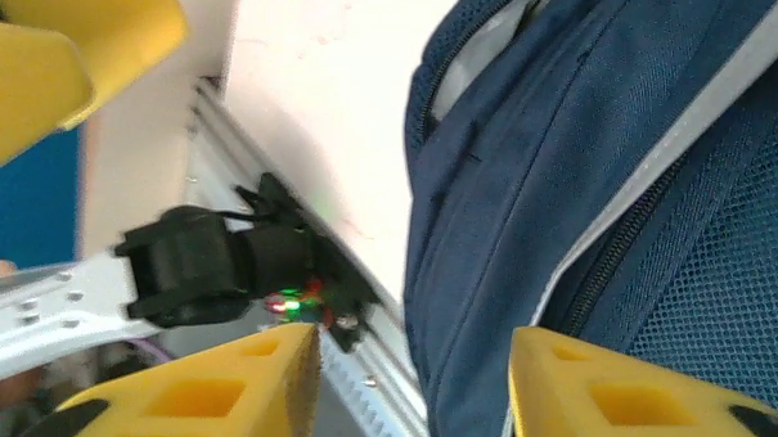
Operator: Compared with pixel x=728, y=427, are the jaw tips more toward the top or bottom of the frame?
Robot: top
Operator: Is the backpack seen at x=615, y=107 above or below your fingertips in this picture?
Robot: above
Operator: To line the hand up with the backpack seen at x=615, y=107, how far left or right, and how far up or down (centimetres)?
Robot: right by 6.8; up by 1.4
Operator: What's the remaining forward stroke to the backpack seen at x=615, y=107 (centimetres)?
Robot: 9.5
